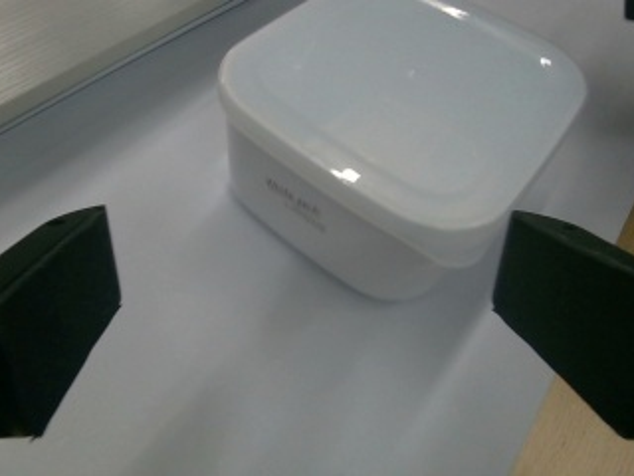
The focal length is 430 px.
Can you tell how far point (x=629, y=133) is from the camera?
0.274 m.
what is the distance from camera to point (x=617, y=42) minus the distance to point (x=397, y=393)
0.164 m.
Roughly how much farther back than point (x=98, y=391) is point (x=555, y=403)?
0.030 m.
